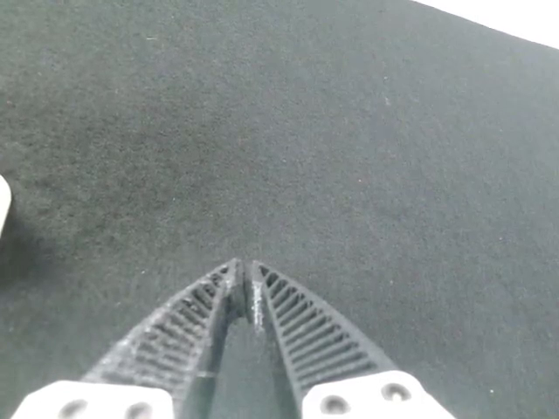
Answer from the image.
Input: Need to know the nearer one: the spot at <495, 40> or the spot at <75, 109>.
[1] the spot at <75, 109>
[2] the spot at <495, 40>
Output: 1
Input: ok so the spot at <436, 285> and the spot at <131, 226>, which one is further away from the camera in this shot
[1] the spot at <131, 226>
[2] the spot at <436, 285>
Output: 2
Input: Depth to the spot at <103, 226>, please.
[1] 4.0 centimetres
[2] 8.5 centimetres
[3] 38.2 centimetres
[4] 18.0 centimetres
Output: 4
